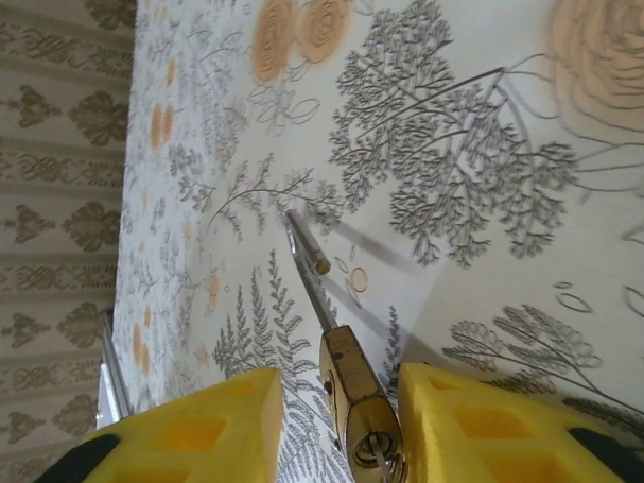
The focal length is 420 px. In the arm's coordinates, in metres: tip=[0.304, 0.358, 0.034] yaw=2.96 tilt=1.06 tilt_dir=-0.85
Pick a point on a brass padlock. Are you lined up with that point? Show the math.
Brass padlock: pixel (361, 393)
Going straight down, the gripper lands at: (343, 385)
Offset right in the image ≈ 0.004 m
Offset up in the image ≈ -0.001 m
Image right, in the arm's axes = (cos(yaw), sin(yaw)) = (cos(2.96), sin(2.96)) = (-0.984, 0.181)
Image up, in the arm's axes = (-sin(yaw), cos(yaw)) = (-0.181, -0.984)
Move = offset right × image right + offset up × image up = 0.004 × (-0.984, 0.181) + (-0.001) × (-0.181, -0.984) = (-0.004, 0.002) m
Goal = tip + move = (0.304, 0.358) + (-0.004, 0.002) = (0.300, 0.360) m
Distance to move = √((-0.004)² + 0.002²) = 0.004 m
Lined up (within 0.02 m)? 0.004 < 0.02, so yes
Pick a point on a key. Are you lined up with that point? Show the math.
Key: pixel (389, 465)
Going straight down, the gripper lands at: (343, 385)
Offset right in the image ≈ 0.007 m
Offset up in the image ≈ -0.016 m
Image right, in the arm's axes = (cos(yaw), sin(yaw)) = (cos(2.96), sin(2.96)) = (-0.984, 0.181)
Image up, in the arm's axes = (-sin(yaw), cos(yaw)) = (-0.181, -0.984)
Move = offset right × image right + offset up × image up = 0.007 × (-0.984, 0.181) + (-0.016) × (-0.181, -0.984) = (-0.004, 0.017) m
Goal = tip + move = (0.304, 0.358) + (-0.004, 0.017) = (0.300, 0.375) m
Distance to move = √((-0.004)² + 0.017²) = 0.017 m
Lined up (within 0.02 m)? 0.017 < 0.02, so yes
